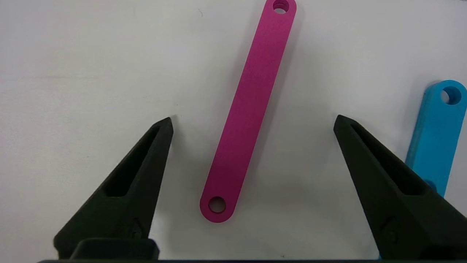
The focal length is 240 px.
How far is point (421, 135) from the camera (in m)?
0.120
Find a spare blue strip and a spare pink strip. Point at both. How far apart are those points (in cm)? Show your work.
Spare blue strip: pixel (436, 135), depth ≈ 12.0 cm
Spare pink strip: pixel (248, 113), depth ≈ 12.5 cm
Offset across the image ≈ 9.6 cm
Depth offset = 12.5 − 12.0 = 0.5 cm
Total distance = √(offset across the image² + depth offset²) = √(9.6² + 0.5²) = 9.6 cm
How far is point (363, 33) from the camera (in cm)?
13.6
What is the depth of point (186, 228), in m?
0.124
